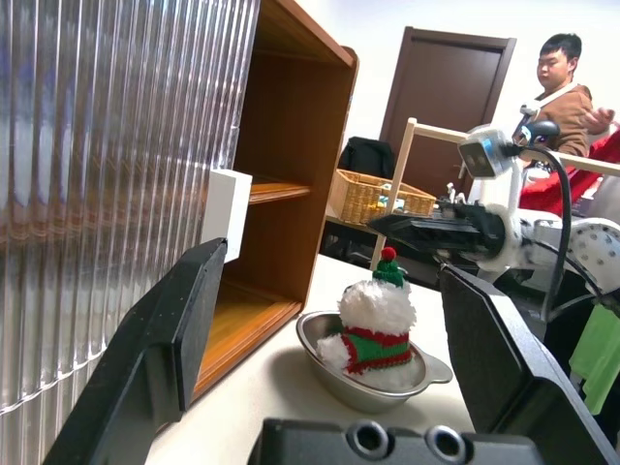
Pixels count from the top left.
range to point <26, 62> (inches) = 5.3
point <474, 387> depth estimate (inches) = 3.5
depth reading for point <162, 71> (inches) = 7.6
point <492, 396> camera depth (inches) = 3.1
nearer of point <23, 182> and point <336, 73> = point <23, 182>
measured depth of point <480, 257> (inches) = 13.7
